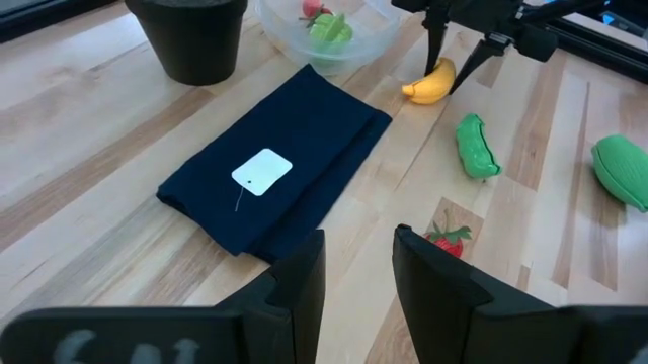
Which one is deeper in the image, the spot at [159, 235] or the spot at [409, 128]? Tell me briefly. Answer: It would be the spot at [409, 128].
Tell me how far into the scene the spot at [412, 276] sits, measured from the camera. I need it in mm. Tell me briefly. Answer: Its depth is about 87 millimeters.
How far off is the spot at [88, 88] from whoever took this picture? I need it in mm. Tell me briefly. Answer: 342 millimeters.
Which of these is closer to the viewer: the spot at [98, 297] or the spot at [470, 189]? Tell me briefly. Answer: I'd say the spot at [98, 297].
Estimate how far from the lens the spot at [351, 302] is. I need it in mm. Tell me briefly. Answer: The camera is 257 millimeters from the spot at [351, 302].
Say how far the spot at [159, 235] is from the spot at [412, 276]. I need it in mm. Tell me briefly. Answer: 238 millimeters or so.
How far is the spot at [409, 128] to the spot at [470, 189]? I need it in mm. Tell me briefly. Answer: About 98 millimeters.
